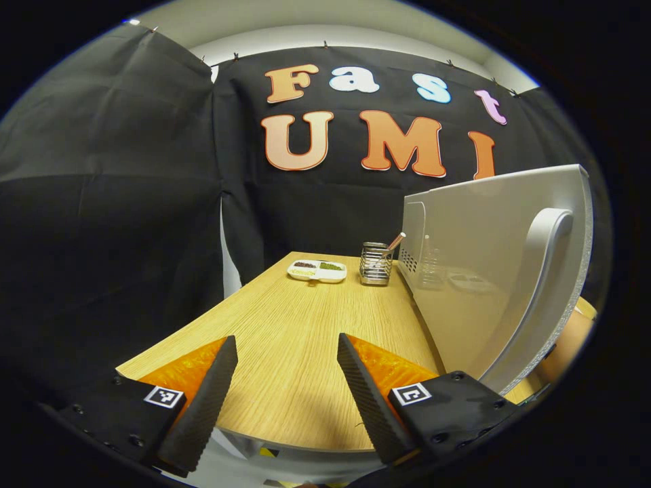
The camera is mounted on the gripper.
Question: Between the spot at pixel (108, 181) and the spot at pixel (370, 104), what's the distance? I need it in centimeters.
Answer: Around 102.2 cm.

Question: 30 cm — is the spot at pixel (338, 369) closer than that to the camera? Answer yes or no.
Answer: Yes.

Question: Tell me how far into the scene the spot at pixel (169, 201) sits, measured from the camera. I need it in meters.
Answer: Around 0.583 m.

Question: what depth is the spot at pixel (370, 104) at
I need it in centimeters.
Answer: Around 75.2 cm.

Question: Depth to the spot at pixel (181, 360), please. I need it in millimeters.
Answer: Around 85 mm.

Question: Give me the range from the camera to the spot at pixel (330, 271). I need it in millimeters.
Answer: Around 600 mm.

